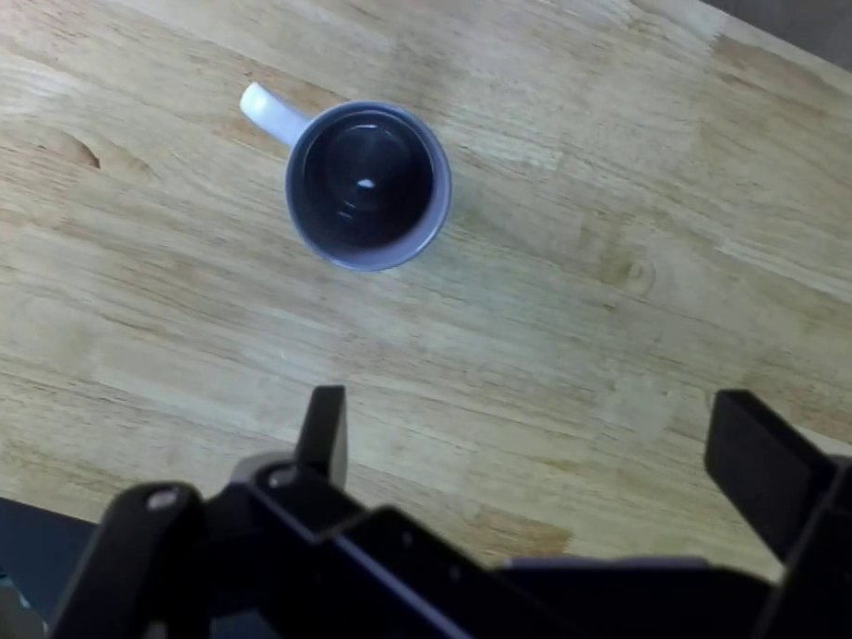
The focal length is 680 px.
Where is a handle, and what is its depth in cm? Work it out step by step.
Position in the image: (279, 119)
Edge pixels: (242, 94), (301, 133)
Size in pixels = sqrt((301 - 242)^2 + (133 - 94)^2) = 71 px
Real size: about 3.8 cm
Depth = focal length * real size / size in pixels = 680 * 3.8 / 71 = 36.4 cm
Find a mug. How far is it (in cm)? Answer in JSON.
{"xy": [366, 165], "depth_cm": 45.6}
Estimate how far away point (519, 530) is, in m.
0.570
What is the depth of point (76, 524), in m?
0.812
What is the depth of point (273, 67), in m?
0.438
